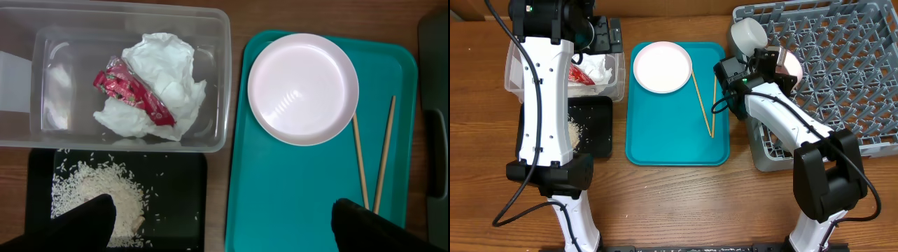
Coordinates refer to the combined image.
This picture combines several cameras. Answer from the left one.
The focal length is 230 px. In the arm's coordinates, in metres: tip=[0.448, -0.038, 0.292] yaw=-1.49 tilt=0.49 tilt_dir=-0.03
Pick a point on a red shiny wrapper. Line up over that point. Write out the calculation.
Red shiny wrapper: pixel (129, 91)
Where the gripper would land: (214, 151)
Error right in the image ≈ -0.133 m
Error up in the image ≈ 0.095 m
Image right, in the arm's axes = (cos(yaw), sin(yaw)) = (cos(-1.49), sin(-1.49)) = (0.081, -0.997)
Image up, in the arm's axes = (-sin(yaw), cos(yaw)) = (0.997, 0.081)
Move = error right · image right + error up · image up = -0.133 · (0.081, -0.997) + 0.095 · (0.997, 0.081) = (0.084, 0.140) m
Target = tip + move = (0.448, -0.038) + (0.084, 0.140) = (0.532, 0.102) m
Length of the move = √(0.084² + 0.140²) = 0.163 m
Already lined up (within 0.02 m)? 0.163 ≥ 0.02, so no
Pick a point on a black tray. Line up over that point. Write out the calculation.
Black tray: pixel (175, 189)
Where the gripper would land: (214, 151)
Error right in the image ≈ -0.064 m
Error up in the image ≈ -0.063 m
Image right, in the arm's axes = (cos(yaw), sin(yaw)) = (cos(-1.49), sin(-1.49)) = (0.081, -0.997)
Image up, in the arm's axes = (-sin(yaw), cos(yaw)) = (0.997, 0.081)
Move = error right · image right + error up · image up = -0.064 · (0.081, -0.997) + (-0.063) · (0.997, 0.081) = (-0.068, 0.059) m
Target = tip + move = (0.448, -0.038) + (-0.068, 0.059) = (0.380, 0.021) m
Length of the move = √((-0.068)² + 0.059²) = 0.090 m
Already lined up (within 0.02 m)? 0.090 ≥ 0.02, so no
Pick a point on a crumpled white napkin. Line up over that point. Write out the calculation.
Crumpled white napkin: pixel (164, 77)
Where the gripper would land: (214, 151)
Error right in the image ≈ -0.079 m
Error up in the image ≈ 0.118 m
Image right, in the arm's axes = (cos(yaw), sin(yaw)) = (cos(-1.49), sin(-1.49)) = (0.081, -0.997)
Image up, in the arm's axes = (-sin(yaw), cos(yaw)) = (0.997, 0.081)
Move = error right · image right + error up · image up = -0.079 · (0.081, -0.997) + 0.118 · (0.997, 0.081) = (0.111, 0.088) m
Target = tip + move = (0.448, -0.038) + (0.111, 0.088) = (0.559, 0.050) m
Length of the move = √(0.111² + 0.088²) = 0.142 m
Already lined up (within 0.02 m)? 0.142 ≥ 0.02, so no
